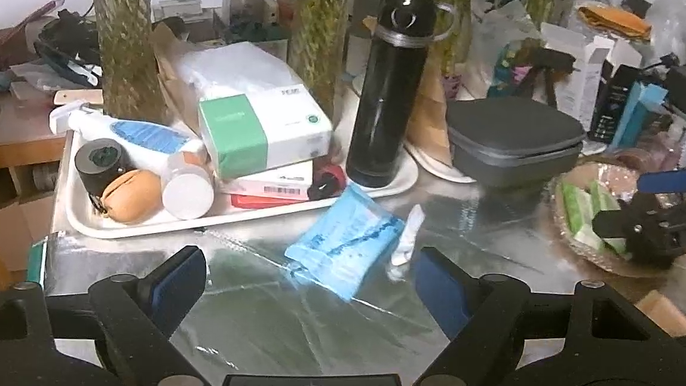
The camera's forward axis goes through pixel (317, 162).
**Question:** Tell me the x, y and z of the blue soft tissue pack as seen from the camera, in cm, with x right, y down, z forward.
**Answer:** (3.4, 9.0, 44.0)

